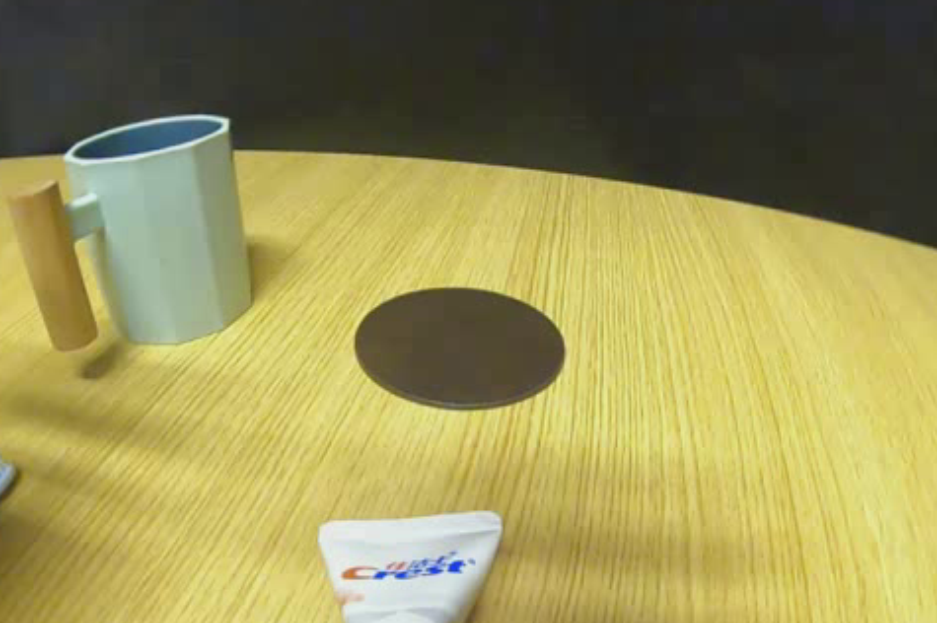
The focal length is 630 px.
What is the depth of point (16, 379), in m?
0.263
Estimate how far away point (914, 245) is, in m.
0.361
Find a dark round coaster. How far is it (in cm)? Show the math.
Position in the image: (462, 347)
Opposite edges: (356, 348), (565, 348)
Size in the image = 565 - 356 = 209 px
Physical size ≈ 9.0 cm
Distance from the camera = focal length · physical size / size in the image = 630 · 9.0 / 209 = 27.1 cm
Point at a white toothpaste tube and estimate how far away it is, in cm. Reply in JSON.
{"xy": [405, 584], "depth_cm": 15.4}
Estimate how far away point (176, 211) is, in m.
0.237
